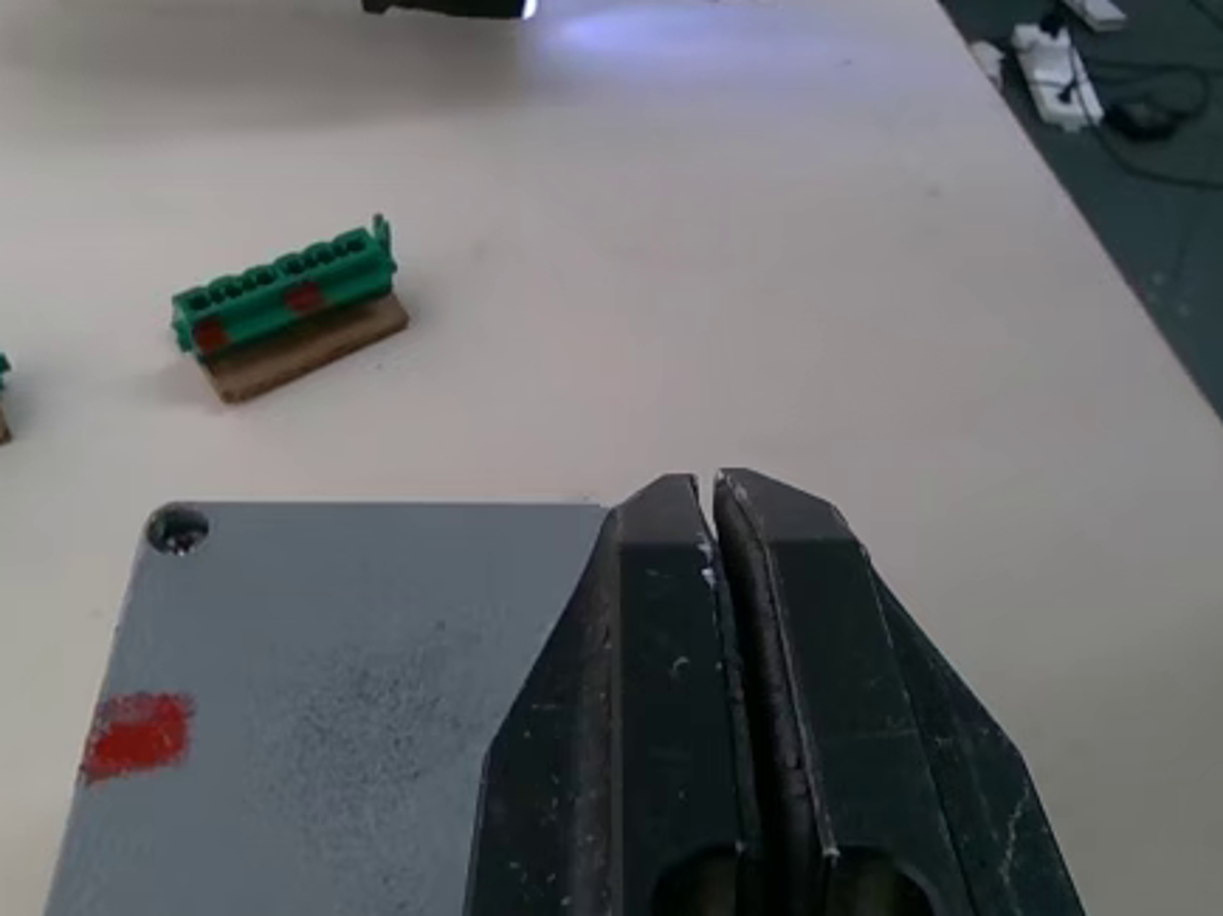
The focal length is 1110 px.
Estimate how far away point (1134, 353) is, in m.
0.25
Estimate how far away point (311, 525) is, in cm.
13.8
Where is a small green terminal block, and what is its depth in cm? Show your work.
Position in the image: (240, 308)
Edges: (175, 335), (390, 251)
Size in the image = sqrt((390 - 175)^2 + (335 - 251)^2) = 231 px
Physical size ≈ 4.6 cm
Depth = focal length * physical size / size in the image = 1110 * 4.6 / 231 = 22.1 cm
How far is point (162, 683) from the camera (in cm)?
12.4
